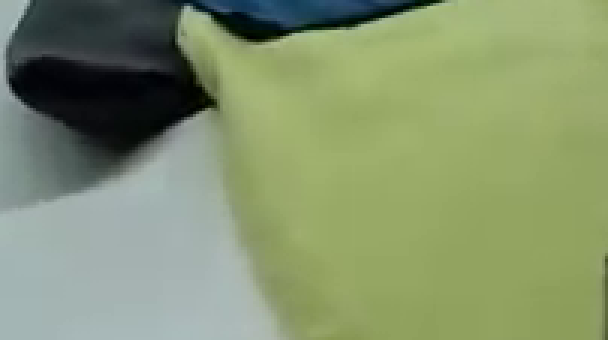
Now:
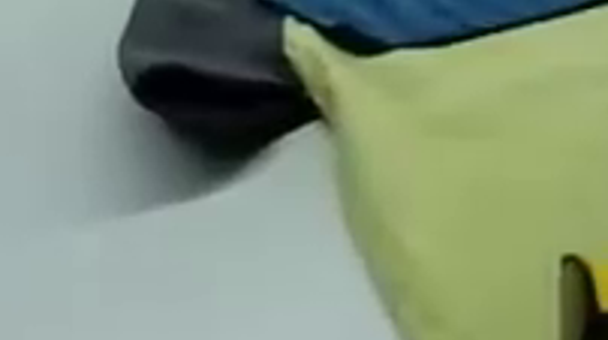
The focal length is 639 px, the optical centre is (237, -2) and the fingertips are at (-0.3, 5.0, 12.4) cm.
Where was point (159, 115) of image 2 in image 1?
[40, 110]
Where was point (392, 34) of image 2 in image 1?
[289, 18]
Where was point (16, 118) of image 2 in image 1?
out of view
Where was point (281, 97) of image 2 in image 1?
[167, 87]
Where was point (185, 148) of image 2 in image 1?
[76, 141]
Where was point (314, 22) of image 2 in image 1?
[210, 10]
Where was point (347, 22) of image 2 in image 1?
[243, 8]
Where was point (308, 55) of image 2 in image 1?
[199, 43]
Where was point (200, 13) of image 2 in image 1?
[94, 6]
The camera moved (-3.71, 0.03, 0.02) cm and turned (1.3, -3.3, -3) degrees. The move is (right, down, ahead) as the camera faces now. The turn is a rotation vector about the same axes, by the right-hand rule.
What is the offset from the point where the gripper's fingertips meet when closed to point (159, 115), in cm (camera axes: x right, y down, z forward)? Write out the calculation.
Match in image 1: (40, 110)
Lens distortion: too large to triangulate
Depth by eye ≈ 26.8 cm
Right of the camera = (x - centre x) * depth / focal length = (159 - 237) * 26.8 / 639 = -3.3 cm
Down from the camera = (y - centre y) * depth / focal length = (115 - (-2)) * 26.8 / 639 = 4.9 cm
From the fingertips = (right, down, depth) - fingertips = (-3.3, 4.9, 26.8) - (-0.3, 5.0, 12.4) = (-3.0, -0.1, 14.4) cm
Between the fingers? no
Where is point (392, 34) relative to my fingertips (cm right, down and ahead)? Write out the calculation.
Match in image 1: (289, 18)
Lens distortion: small
Corrected for the turn = (289, 18) rotated by (-1.3, 3.3, 3) degrees = (325, 36)
Shift in x = 325 - 392 = -67 px
Pixels from centre = 325 - 237 = 88 px
Depth = (focal length * move right - pixels from centre * move ahead) / shift = (639 * (-3.71) - 88 * 0.02) / (-67) = (-2370.69 - 1.76) / (-67) = -2372.45 / (-67) = 35.4 cm
Right of the camera ≈ 8.8 cm
Down from the camera ≈ 2.0 cm
From the fingertips = (right, down, depth) - fingertips = (8.8, 2.0, 35.4) - (-0.3, 5.0, 12.4) = (9.1, -3.0, 23.0) cm
Between the fingers? no
